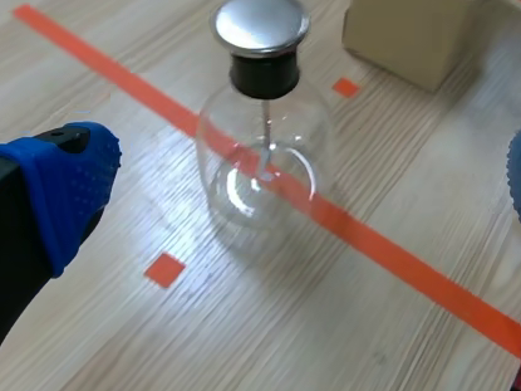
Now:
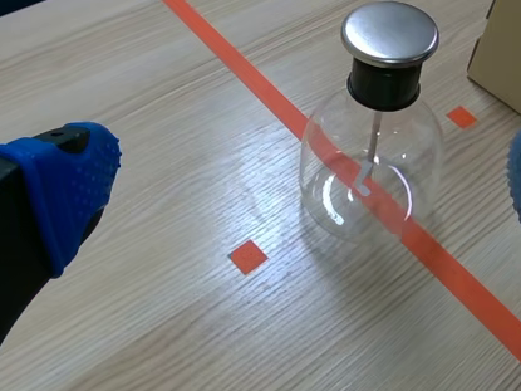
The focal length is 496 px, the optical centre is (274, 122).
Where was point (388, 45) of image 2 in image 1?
[261, 35]
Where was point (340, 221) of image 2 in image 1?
[250, 213]
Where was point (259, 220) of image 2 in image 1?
[169, 230]
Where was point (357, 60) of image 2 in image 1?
[234, 55]
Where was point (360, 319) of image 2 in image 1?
[288, 303]
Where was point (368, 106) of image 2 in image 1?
[254, 97]
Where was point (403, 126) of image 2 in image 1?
[291, 108]
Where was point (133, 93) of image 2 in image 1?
[7, 125]
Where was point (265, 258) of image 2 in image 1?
[183, 266]
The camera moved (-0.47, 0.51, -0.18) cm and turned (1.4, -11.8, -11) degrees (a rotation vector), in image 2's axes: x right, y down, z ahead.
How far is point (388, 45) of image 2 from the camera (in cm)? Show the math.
In image 1: (261, 35)
Lens distortion: small
With the camera's turn undone = (261, 35) rotated by (-1.4, 11.8, 11) degrees = (379, 55)
Disparity in y = 55 - 45 = 10 px
Pixels from centre = 55 - 122 = -67 px
Depth = (focal length * move down - pixels from centre * move ahead) / disparity = (496 * 0.51 - (-67) * (-0.18)) / 10 = (252.96 - 12.06) / 10 = 240.9 / 10 = 24.1 cm
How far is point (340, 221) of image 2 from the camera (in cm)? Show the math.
In image 1: (250, 213)
Lens distortion: small
With the camera's turn undone = (250, 213) rotated by (-1.4, 11.8, 11) degrees = (334, 230)
Disparity in y = 230 - 221 = 9 px, too small to triangulate
Estimated depth ≈ 32.9 cm
